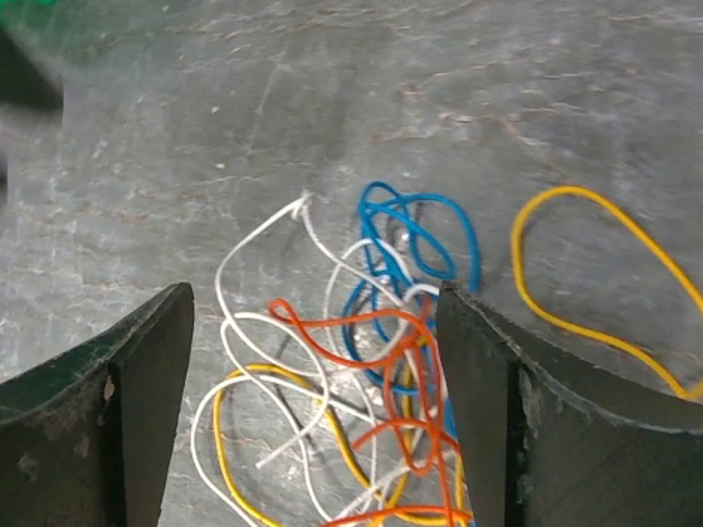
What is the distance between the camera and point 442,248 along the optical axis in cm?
20.0

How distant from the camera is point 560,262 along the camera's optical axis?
0.613 ft

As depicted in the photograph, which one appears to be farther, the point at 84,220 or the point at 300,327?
the point at 84,220

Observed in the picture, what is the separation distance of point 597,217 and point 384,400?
0.299 ft

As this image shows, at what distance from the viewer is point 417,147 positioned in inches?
8.21

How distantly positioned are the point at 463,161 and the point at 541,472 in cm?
13.4

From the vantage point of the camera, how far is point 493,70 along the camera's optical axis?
20.1 centimetres

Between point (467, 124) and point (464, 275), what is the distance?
0.052m

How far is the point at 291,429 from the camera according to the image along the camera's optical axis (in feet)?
0.711

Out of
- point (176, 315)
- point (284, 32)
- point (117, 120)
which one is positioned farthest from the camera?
point (117, 120)

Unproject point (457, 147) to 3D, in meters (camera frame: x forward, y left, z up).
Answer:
(0.203, -0.037, 0.041)

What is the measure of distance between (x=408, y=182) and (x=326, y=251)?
0.129ft

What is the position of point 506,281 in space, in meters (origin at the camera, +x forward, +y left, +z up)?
(0.192, -0.050, -0.006)

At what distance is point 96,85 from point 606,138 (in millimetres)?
229

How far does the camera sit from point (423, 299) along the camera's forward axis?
202 millimetres

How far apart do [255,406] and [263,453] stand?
1.7 centimetres

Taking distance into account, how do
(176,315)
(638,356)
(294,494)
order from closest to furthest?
(176,315), (638,356), (294,494)

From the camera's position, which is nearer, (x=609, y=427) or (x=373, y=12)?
(x=609, y=427)

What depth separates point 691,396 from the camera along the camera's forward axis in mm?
170

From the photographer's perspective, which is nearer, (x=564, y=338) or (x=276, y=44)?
(x=564, y=338)

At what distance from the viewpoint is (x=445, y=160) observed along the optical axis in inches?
8.03

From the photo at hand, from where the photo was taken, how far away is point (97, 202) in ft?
0.873

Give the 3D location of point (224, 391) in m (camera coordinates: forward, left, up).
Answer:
(0.229, 0.050, -0.050)
